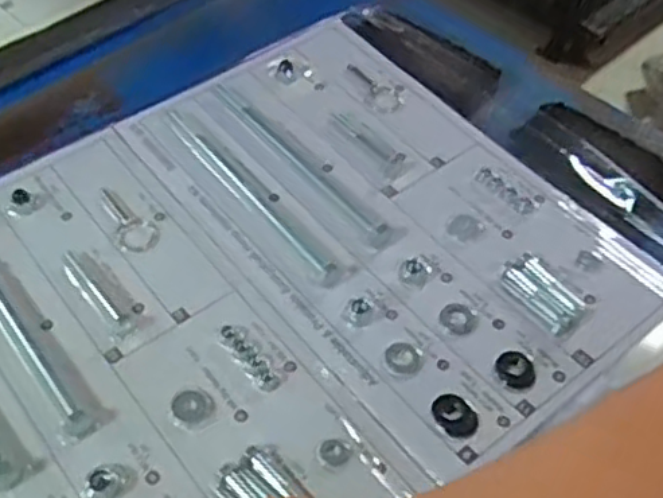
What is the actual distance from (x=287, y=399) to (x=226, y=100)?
30.4 cm

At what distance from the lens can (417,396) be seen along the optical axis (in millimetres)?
530

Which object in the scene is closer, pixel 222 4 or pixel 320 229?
pixel 320 229

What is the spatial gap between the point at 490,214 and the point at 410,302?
11.0cm

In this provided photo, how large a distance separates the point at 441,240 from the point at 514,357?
11.3 centimetres

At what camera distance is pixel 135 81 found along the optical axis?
0.792 meters

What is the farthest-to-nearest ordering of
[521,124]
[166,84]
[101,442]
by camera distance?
[166,84], [521,124], [101,442]

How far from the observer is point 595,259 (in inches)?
24.20

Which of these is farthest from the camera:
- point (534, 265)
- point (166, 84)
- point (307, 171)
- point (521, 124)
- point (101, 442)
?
point (166, 84)

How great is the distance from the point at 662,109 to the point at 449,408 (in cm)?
231.7

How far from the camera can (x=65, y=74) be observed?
2.515ft

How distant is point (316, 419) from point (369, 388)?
4.1 cm

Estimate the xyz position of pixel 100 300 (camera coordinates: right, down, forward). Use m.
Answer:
(-0.163, 0.037, 0.568)

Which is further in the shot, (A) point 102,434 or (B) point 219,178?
(B) point 219,178

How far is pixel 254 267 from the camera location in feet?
1.952

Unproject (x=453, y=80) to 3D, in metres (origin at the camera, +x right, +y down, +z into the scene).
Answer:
(0.112, -0.154, 0.743)

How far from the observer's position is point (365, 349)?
55.2 cm

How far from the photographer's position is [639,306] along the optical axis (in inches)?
23.05

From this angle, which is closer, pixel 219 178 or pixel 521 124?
pixel 219 178

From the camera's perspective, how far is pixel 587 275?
60.4 centimetres

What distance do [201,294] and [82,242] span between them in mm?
104

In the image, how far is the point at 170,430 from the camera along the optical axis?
50.6 centimetres

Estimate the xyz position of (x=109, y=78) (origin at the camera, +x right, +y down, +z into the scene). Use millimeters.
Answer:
(-214, -164, 778)
